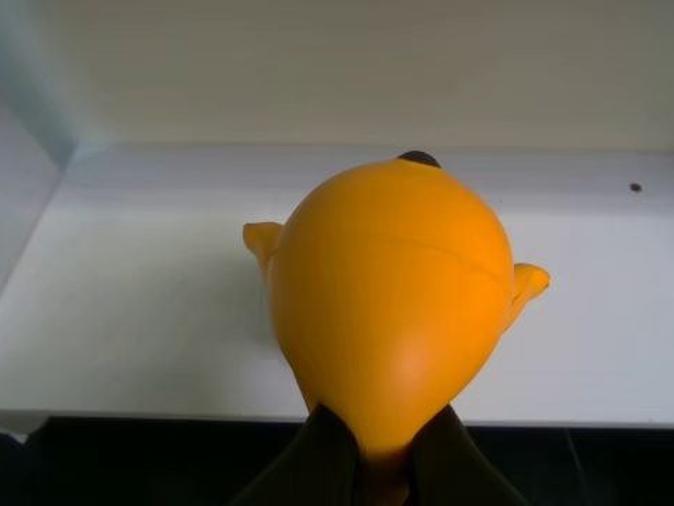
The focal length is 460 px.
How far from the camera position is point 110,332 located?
268 millimetres

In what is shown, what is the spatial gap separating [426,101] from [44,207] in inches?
10.79

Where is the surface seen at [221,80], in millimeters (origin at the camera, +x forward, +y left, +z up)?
(302, 76, 113)

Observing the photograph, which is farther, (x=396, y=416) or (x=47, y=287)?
(x=47, y=287)

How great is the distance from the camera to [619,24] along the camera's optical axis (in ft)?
0.830

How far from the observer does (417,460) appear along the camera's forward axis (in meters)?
0.068

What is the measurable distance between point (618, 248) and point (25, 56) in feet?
1.288

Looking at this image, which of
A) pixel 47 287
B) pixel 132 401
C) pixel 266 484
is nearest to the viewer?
pixel 266 484

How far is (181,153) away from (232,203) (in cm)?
6.6

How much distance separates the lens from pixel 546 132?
1.066 feet

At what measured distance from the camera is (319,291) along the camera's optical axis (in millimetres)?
81

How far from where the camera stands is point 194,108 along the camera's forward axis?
32.4 centimetres

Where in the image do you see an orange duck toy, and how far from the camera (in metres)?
(395, 316), 0.075 metres

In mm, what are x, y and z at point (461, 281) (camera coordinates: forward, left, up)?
(82, -23, -5)

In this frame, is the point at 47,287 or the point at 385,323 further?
the point at 47,287

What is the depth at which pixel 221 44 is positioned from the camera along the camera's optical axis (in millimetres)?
280

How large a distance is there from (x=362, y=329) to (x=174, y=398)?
20.2cm

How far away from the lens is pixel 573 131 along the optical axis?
0.322 meters
